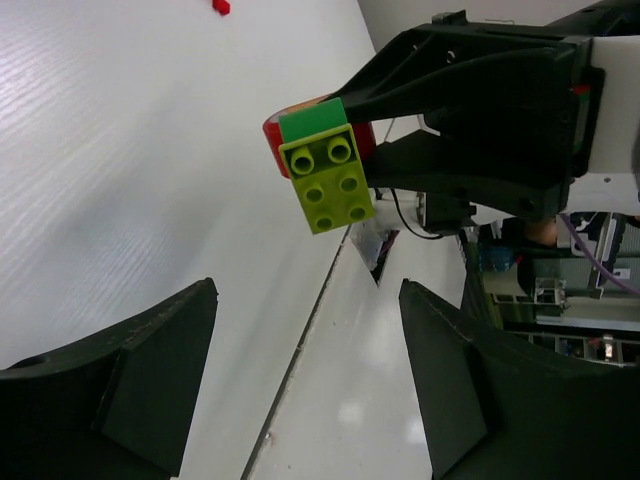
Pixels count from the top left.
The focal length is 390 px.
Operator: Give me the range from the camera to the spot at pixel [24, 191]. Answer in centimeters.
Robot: 23.8
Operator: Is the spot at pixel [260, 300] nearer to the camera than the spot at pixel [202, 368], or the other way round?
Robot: spot at pixel [202, 368]
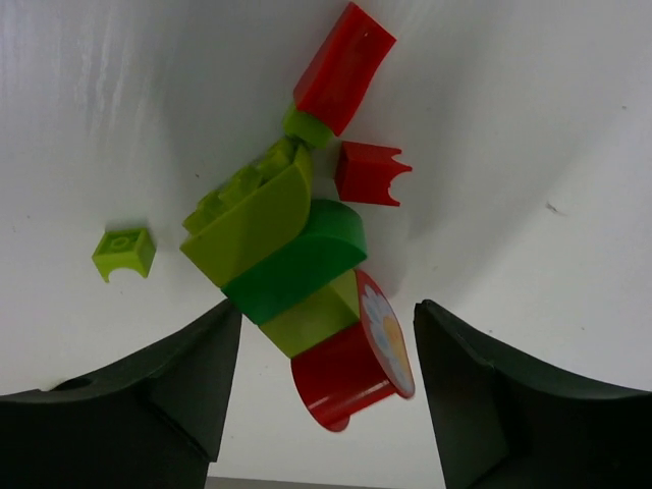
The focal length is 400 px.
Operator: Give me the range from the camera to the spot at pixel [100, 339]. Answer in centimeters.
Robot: 18.9
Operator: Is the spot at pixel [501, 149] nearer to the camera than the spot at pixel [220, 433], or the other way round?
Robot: spot at pixel [220, 433]
